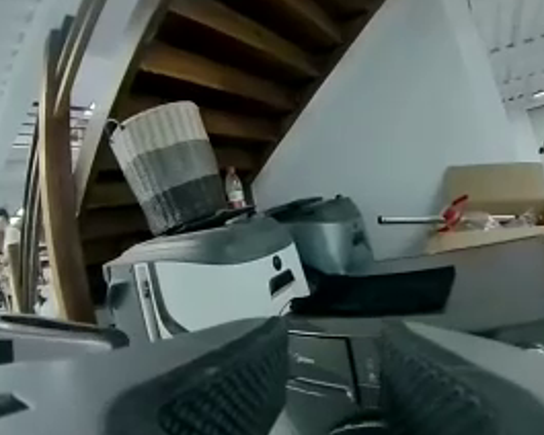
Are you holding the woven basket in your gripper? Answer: No, the basket is away from my gripper, sitting on top of something near the stairs.
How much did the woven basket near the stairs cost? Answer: I can't tell what the basket cost from this photo.
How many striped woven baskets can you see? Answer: Just one.
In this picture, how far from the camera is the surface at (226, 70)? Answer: 5.3 ft
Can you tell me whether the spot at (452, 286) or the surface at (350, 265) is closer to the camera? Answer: the spot at (452, 286)
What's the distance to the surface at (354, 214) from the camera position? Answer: 5.6 ft
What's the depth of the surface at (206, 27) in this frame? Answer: 4.1 ft
